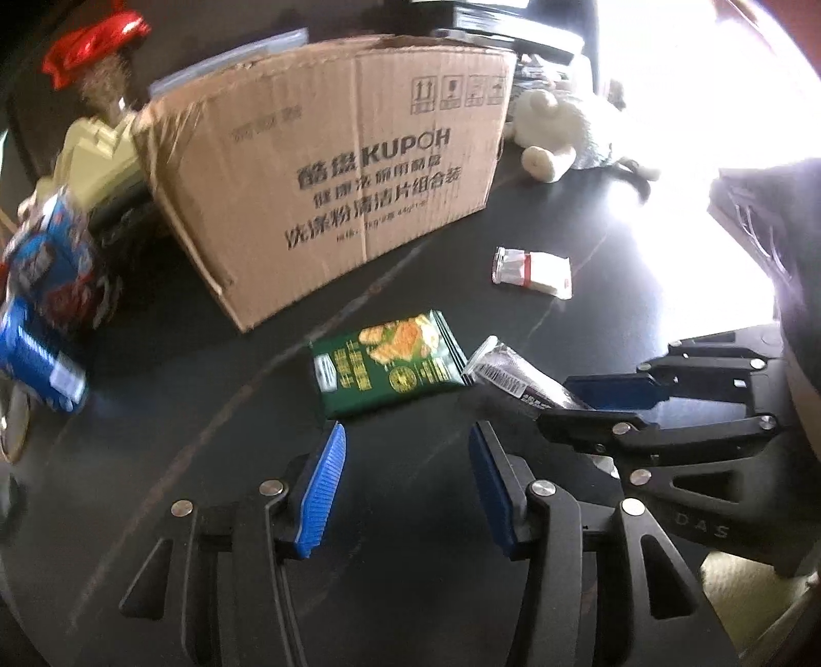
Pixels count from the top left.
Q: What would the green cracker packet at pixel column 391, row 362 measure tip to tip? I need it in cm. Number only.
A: 8.5
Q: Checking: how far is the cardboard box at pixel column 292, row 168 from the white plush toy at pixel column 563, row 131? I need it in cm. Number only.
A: 34.9
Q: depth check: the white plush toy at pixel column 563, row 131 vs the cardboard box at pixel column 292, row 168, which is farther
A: white plush toy
